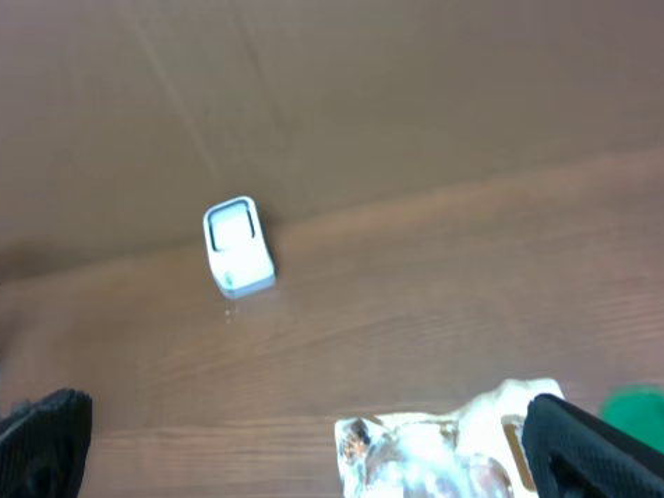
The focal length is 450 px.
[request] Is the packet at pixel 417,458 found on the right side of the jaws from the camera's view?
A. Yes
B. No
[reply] A. Yes
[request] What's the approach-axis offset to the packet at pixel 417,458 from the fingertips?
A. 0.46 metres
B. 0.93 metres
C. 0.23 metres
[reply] C. 0.23 metres
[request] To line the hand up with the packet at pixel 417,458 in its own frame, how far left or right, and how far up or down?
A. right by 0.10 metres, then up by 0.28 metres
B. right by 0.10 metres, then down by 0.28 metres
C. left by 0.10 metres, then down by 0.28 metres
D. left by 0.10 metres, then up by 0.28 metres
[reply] B. right by 0.10 metres, then down by 0.28 metres
